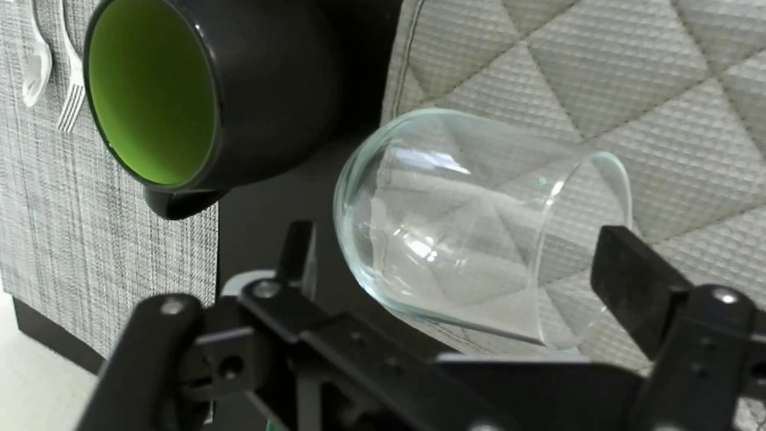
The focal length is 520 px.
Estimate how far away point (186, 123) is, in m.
0.261
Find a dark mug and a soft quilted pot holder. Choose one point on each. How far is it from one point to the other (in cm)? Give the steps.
Dark mug: pixel (279, 75), depth ≈ 22.3 cm
Soft quilted pot holder: pixel (661, 75), depth ≈ 20.8 cm
Gap in the image plane ≈ 15.5 cm
Depth gap = 22.3 - 20.8 = 1.5 cm
Total distance = √(gap in the image plane² + depth gap²) = √(15.5² + 1.5²) = 15.6 cm
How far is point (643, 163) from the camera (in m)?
0.220
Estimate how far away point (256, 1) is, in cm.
22.8
